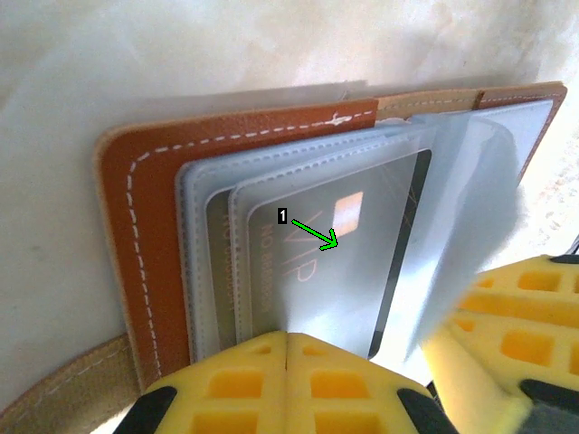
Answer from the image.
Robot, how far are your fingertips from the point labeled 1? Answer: 3.2 centimetres
